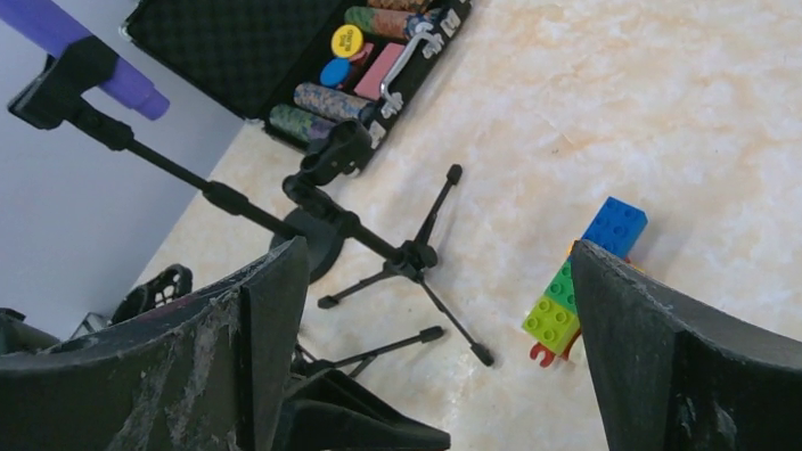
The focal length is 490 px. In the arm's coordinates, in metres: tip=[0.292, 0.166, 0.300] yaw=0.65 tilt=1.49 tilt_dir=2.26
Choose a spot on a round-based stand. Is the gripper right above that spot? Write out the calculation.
Round-based stand: pixel (329, 248)
Going straight down, the gripper lands at: (622, 412)
Error right in the picture ≈ -0.290 m
Error up in the picture ≈ 0.194 m
Picture right, in the arm's axes = (cos(yaw), sin(yaw)) = (cos(0.65), sin(0.65)) = (0.796, 0.605)
Picture up, in the arm's axes = (-sin(yaw), cos(yaw)) = (-0.605, 0.796)
Move = error right × picture right + error up × picture up = -0.290 × (0.796, 0.605) + 0.194 × (-0.605, 0.796) = (-0.348, -0.021) m
New position = tip + move = (0.292, 0.166) + (-0.348, -0.021) = (-0.056, 0.145) m
Length of the move = √((-0.348)² + (-0.021)²) = 0.349 m
Lined up (within 0.02 m)? 0.349 ≥ 0.02, so no
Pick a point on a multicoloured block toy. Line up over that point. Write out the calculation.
Multicoloured block toy: pixel (614, 229)
Going straight down, the gripper lands at: (622, 412)
Error right in the picture ≈ 0.027 m
Error up in the picture ≈ 0.120 m
Picture right, in the arm's axes = (cos(yaw), sin(yaw)) = (cos(0.65), sin(0.65)) = (0.796, 0.605)
Picture up, in the arm's axes = (-sin(yaw), cos(yaw)) = (-0.605, 0.796)
Move = error right × picture right + error up × picture up = 0.027 × (0.796, 0.605) + 0.120 × (-0.605, 0.796) = (-0.051, 0.112) m
New position = tip + move = (0.292, 0.166) + (-0.051, 0.112) = (0.241, 0.278) m
Length of the move = √((-0.051)² + 0.112²) = 0.123 m
Lined up already (within 0.02 m)? 0.123 ≥ 0.02, so no
